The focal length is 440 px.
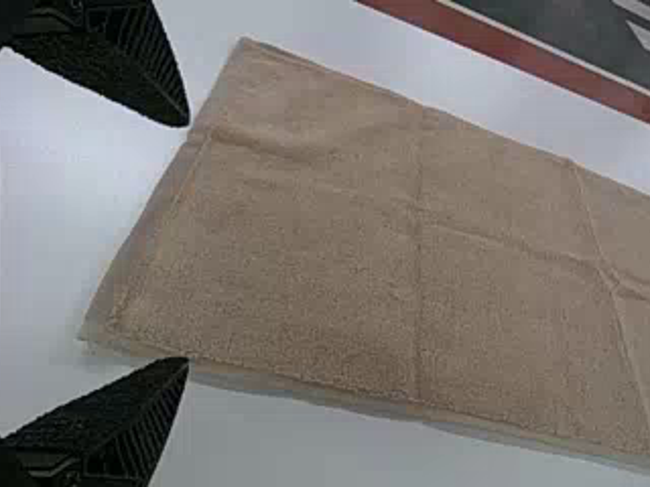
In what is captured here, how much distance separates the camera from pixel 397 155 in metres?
0.407

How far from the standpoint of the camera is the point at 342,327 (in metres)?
0.284

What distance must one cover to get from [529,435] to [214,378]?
203mm

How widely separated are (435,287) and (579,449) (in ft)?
0.478

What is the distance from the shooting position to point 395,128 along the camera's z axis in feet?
1.407

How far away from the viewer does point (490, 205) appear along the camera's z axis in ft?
1.330

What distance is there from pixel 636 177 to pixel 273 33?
479 mm

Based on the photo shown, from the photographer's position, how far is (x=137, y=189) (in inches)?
11.94

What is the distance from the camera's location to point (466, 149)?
446 mm

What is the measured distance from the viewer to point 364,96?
446 mm

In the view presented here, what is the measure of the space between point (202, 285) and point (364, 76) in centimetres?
30.6

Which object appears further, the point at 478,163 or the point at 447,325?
the point at 478,163

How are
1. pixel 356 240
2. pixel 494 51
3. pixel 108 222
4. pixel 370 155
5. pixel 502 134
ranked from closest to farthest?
pixel 108 222
pixel 356 240
pixel 370 155
pixel 502 134
pixel 494 51

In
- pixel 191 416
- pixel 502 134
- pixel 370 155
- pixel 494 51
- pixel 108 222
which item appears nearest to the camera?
pixel 191 416

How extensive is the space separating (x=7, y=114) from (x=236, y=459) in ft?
0.879

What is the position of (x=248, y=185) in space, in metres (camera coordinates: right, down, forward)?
(-0.056, -0.043, 0.333)

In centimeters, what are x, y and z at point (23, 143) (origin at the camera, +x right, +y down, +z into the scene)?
(-19.3, -6.5, 29.9)

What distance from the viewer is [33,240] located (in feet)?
0.867

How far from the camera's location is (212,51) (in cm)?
41.4

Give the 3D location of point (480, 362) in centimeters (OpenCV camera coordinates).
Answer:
(10.8, 8.3, 29.8)

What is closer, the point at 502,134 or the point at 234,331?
the point at 234,331

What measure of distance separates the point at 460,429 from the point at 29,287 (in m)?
0.260

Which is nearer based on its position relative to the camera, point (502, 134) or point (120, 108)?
point (120, 108)
